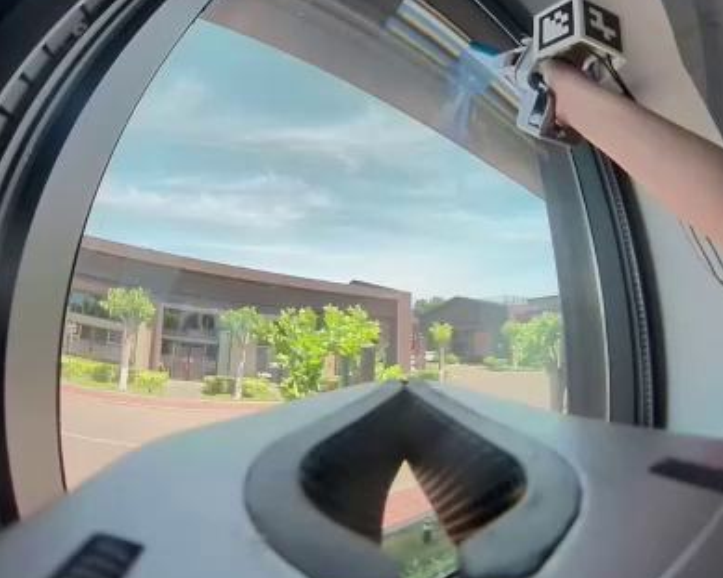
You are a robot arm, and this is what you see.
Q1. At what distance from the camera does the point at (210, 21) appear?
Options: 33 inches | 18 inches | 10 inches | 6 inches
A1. 10 inches

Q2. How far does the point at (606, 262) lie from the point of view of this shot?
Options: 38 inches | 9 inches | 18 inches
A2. 18 inches

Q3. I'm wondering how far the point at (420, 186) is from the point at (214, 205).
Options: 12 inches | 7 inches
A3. 12 inches

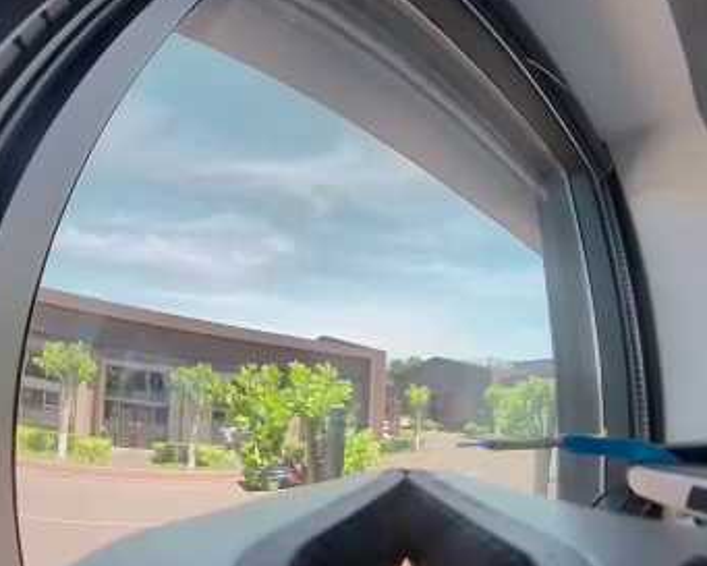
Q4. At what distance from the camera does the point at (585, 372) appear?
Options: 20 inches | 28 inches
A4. 20 inches

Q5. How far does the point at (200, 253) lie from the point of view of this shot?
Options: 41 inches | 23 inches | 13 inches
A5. 13 inches

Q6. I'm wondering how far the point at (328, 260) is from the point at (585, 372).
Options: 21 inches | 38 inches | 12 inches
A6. 21 inches

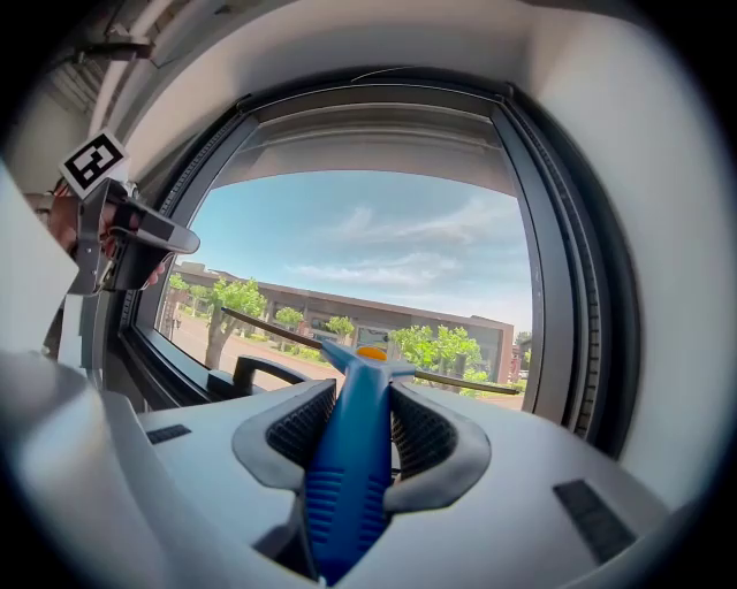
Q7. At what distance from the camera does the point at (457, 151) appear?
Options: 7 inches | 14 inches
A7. 14 inches

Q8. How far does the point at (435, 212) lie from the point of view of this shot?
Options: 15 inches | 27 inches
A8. 15 inches

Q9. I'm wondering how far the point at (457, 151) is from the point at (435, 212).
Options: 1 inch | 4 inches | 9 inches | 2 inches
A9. 9 inches

